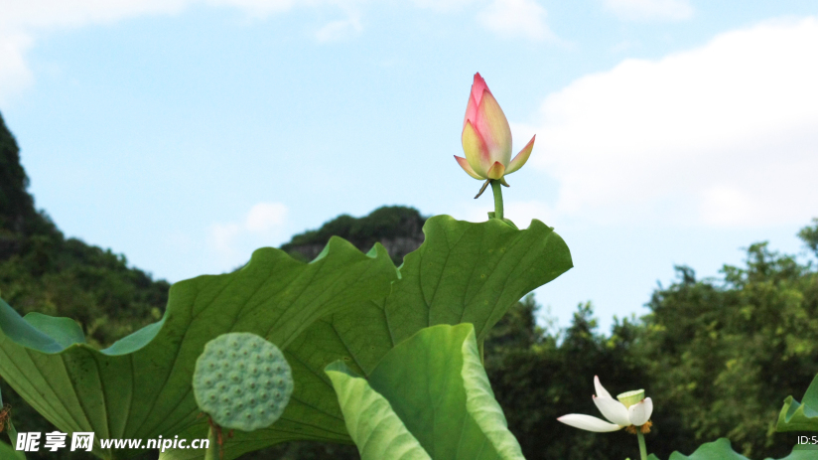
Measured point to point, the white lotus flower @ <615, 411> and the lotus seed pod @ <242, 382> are 547 mm apart.
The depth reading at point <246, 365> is 972 mm.
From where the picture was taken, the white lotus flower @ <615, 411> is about 1391 mm away.
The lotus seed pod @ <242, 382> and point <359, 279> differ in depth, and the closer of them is the lotus seed pod @ <242, 382>.
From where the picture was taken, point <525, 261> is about 1259 mm away.
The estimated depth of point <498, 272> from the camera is 1257 mm.
